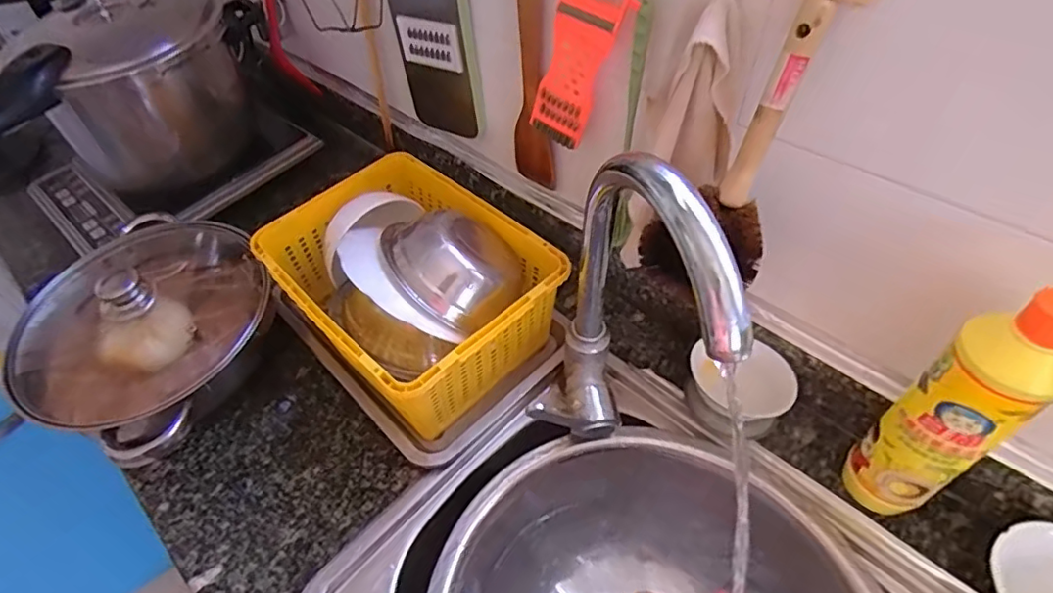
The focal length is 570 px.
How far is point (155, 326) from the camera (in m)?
0.557
